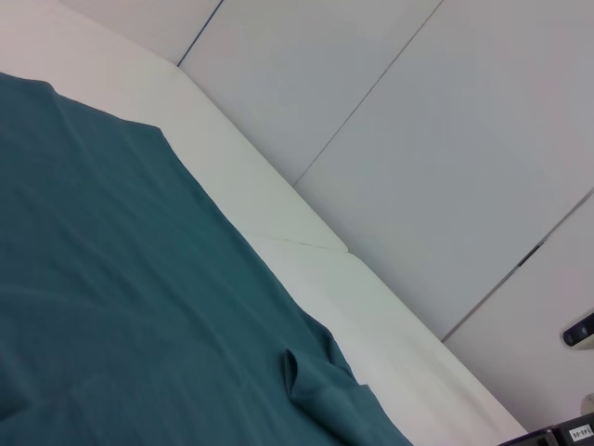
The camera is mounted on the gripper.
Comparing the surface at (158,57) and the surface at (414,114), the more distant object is the surface at (158,57).
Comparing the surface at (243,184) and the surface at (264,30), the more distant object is the surface at (264,30).
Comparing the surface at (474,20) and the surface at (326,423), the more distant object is the surface at (474,20).
